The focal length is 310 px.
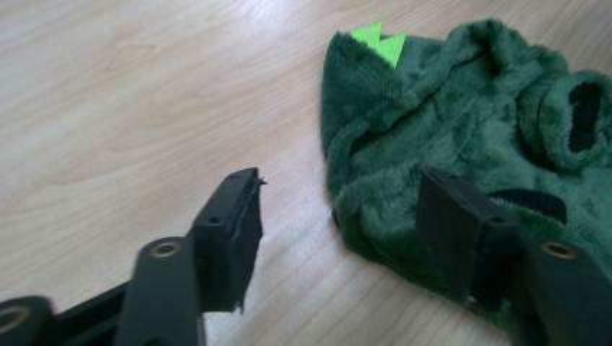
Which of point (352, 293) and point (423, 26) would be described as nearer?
point (352, 293)

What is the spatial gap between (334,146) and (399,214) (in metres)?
0.046

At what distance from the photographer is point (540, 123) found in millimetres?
149

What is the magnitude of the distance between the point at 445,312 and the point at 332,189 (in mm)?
75

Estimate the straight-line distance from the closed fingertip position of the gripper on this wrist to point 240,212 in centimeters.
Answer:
4.4

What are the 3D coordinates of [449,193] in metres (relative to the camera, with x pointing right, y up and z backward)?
(0.039, -0.006, -0.084)

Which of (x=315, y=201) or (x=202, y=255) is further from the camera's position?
(x=315, y=201)

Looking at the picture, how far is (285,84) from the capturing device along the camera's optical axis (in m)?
0.188

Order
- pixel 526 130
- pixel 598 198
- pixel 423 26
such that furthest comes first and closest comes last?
pixel 423 26, pixel 526 130, pixel 598 198

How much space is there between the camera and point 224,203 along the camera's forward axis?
0.256ft

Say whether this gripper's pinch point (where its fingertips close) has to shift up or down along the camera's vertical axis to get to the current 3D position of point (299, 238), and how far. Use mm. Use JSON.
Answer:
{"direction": "down", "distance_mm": 24}

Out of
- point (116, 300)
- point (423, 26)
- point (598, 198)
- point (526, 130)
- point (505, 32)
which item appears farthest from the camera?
point (423, 26)

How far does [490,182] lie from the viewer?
14.1 cm

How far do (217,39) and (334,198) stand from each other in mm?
129

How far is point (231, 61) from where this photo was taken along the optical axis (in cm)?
19.3

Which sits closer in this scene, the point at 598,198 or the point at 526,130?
the point at 598,198

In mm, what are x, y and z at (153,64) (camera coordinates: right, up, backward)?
(-93, 67, -190)

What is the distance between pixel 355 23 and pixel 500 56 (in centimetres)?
9.1

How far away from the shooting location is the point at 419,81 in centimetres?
17.2

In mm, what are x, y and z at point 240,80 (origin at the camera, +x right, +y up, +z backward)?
(-39, 56, -187)

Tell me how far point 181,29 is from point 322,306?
187 mm

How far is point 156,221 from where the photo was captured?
150 millimetres

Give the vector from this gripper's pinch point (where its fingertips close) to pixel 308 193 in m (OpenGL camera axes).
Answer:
(-0.009, -0.003, -0.046)

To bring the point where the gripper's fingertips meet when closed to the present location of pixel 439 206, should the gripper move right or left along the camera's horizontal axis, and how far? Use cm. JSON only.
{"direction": "right", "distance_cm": 2.8}

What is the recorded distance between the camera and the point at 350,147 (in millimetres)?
159

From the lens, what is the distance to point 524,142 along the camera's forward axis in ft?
0.502
